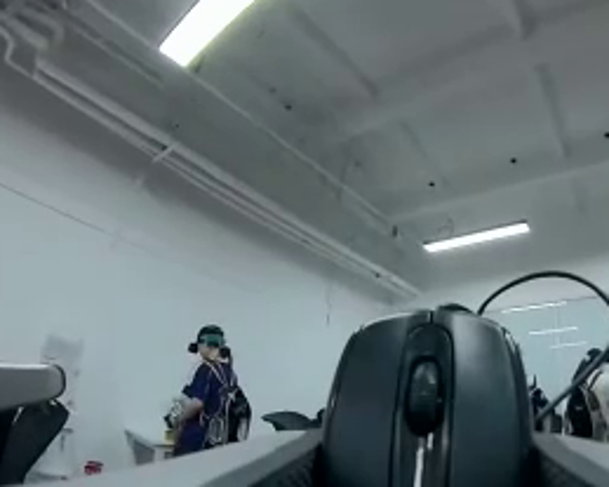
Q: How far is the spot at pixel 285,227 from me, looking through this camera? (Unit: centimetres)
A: Around 362.6 centimetres.
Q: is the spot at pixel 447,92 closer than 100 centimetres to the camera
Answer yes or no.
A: No.
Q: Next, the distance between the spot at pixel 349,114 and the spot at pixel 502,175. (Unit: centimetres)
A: Around 185.0 centimetres.
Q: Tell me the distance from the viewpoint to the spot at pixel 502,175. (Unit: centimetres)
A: Around 356.3 centimetres.
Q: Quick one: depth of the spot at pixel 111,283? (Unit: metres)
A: Around 2.862 metres.
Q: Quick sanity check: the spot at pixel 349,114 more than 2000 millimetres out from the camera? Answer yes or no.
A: Yes.
